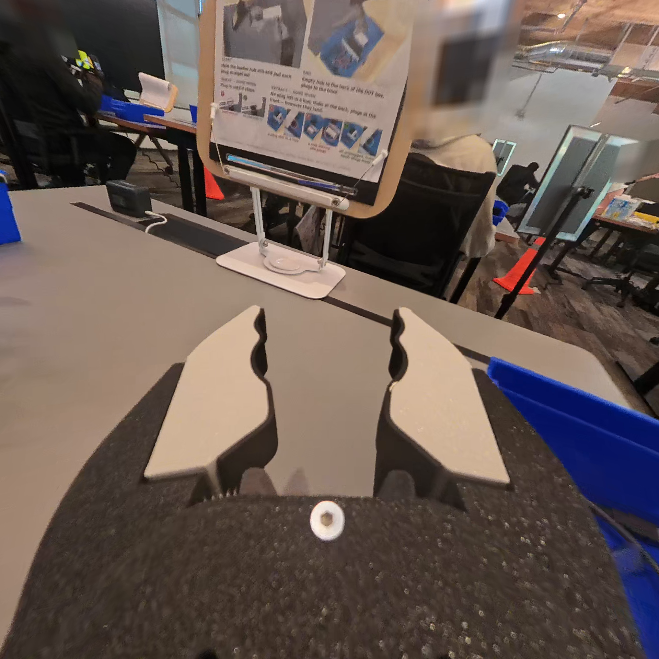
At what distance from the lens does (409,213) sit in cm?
104.5

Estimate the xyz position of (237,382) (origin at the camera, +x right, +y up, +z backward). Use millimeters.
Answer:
(-28, -16, -83)

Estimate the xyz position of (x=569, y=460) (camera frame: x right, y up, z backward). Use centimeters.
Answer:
(22.5, -12.2, -25.9)

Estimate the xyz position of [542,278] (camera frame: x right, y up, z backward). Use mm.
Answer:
(2661, 640, -3448)

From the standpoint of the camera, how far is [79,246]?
0.471 m

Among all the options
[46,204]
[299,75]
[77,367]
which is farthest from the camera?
[46,204]

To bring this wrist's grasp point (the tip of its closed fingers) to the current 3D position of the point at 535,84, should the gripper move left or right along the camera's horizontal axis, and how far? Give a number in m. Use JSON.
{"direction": "right", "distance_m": 3.565}

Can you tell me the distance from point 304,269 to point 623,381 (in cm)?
245.8

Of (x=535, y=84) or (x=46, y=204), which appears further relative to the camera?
(x=535, y=84)

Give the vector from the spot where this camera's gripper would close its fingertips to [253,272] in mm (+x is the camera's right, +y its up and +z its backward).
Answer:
(-140, 95, -366)

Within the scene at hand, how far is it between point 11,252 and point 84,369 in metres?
0.314

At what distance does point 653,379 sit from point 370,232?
205.4cm

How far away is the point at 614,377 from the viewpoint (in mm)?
1885

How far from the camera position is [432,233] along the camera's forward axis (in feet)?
3.511

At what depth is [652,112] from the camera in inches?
176.68

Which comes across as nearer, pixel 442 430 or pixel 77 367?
pixel 442 430

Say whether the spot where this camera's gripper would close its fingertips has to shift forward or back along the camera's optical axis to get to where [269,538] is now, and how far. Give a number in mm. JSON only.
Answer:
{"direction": "back", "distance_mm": 97}

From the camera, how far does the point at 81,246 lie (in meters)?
0.473

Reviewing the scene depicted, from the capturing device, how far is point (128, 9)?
10.522 feet

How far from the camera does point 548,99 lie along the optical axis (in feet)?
15.731

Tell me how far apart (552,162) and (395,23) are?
82.1cm

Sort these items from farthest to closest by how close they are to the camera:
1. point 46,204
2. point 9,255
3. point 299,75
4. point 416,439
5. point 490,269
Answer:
point 490,269, point 46,204, point 9,255, point 299,75, point 416,439

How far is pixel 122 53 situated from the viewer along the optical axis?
3.315 metres

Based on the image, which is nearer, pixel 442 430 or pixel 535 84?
pixel 442 430

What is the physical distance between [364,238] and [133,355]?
1067 millimetres

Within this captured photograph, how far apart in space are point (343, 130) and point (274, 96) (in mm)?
113

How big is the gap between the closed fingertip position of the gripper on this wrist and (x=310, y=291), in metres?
0.353
